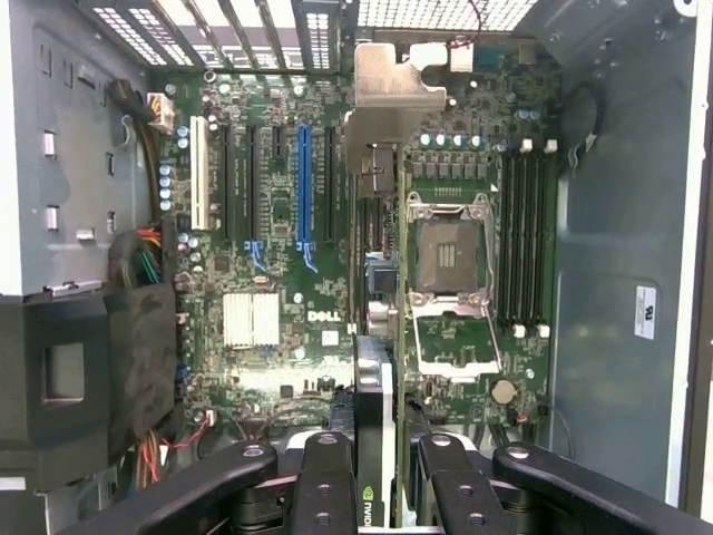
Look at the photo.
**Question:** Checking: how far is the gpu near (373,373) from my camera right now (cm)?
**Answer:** Approximately 13.4cm.

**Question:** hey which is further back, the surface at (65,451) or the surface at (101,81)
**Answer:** The surface at (101,81), I'd say.

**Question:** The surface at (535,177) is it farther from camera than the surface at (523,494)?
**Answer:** yes

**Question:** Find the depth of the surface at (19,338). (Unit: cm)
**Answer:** It's about 20.6cm away.

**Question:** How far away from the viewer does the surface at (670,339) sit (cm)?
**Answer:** Depth: 23.3cm.

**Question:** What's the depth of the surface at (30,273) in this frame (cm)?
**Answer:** Estimated at 21.4cm.

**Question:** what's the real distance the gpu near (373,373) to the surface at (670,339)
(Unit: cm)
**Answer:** Somewhere around 19.1cm.

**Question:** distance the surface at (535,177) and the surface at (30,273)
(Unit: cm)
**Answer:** Straight line: 34.7cm.

